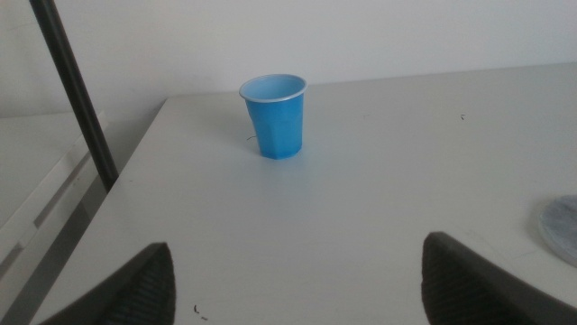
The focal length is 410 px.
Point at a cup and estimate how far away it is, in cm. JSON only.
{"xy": [274, 115], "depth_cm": 41.5}
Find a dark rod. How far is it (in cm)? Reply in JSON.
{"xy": [77, 90], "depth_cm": 42.3}
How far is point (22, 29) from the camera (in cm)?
58.9
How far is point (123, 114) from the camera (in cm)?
66.5
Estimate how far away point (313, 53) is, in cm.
60.2
